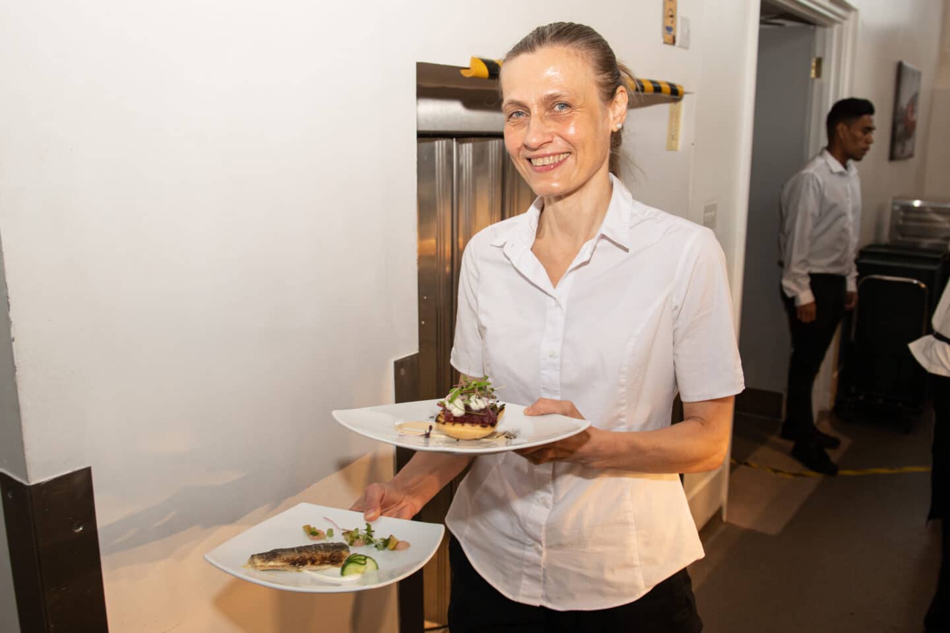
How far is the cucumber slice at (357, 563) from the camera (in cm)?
120.7
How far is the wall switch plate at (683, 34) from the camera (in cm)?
272.9
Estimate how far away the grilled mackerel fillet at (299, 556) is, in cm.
119.4
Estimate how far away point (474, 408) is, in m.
1.307
